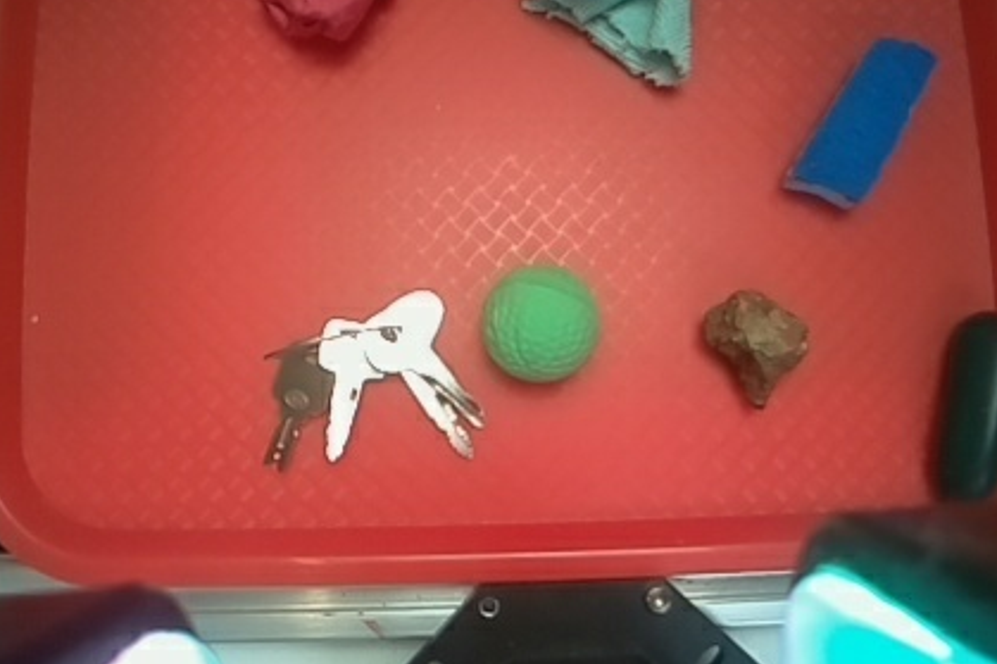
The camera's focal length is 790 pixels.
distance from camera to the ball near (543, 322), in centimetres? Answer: 26 cm
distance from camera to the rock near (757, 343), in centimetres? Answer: 27 cm
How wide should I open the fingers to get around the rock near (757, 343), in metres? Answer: 0.03 m
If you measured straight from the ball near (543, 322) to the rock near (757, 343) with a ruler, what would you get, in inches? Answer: 3 in
